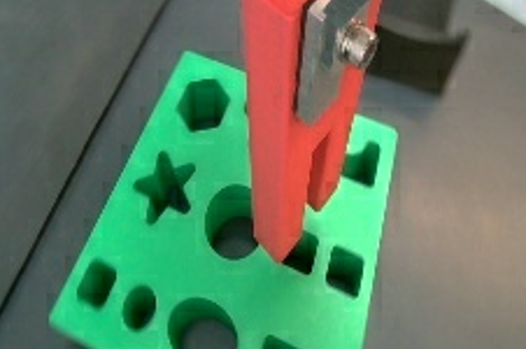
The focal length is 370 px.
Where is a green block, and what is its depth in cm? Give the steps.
Location: (152, 273)
Endpoints: (107, 205), (369, 303)
Apparent size = sqrt((369 - 107)^2 + (303 - 205)^2) = 280 px
Physical size ≈ 22.7 cm
Depth = focal length * physical size / apparent size = 370 * 22.7 / 280 = 30.0 cm
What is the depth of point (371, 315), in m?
0.325
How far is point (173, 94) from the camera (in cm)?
37.0
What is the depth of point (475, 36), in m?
0.466
